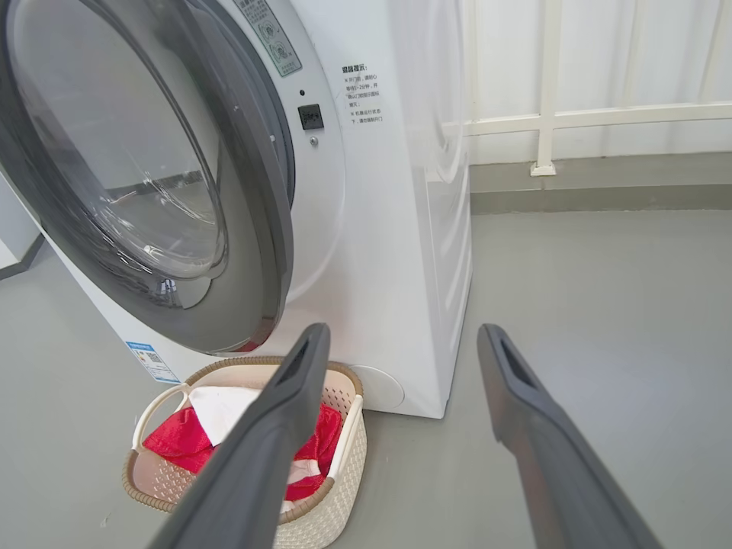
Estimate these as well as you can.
| the surface at column 383, row 242 distance from the surface at column 621, row 131 | 45.2 inches |
| the surface at column 425, row 253 distance from the surface at column 698, row 161 | 45.2 inches |
| the surface at column 666, row 202 distance from the surface at column 685, row 376 | 25.2 inches |
| the surface at column 666, row 202 depth | 38.6 inches |
| the surface at column 383, row 242 depth value | 16.0 inches |
| depth to the surface at column 298, row 518 | 14.5 inches |
| the surface at column 685, row 376 vs the surface at column 698, row 161 nearer camera | The surface at column 685, row 376 |
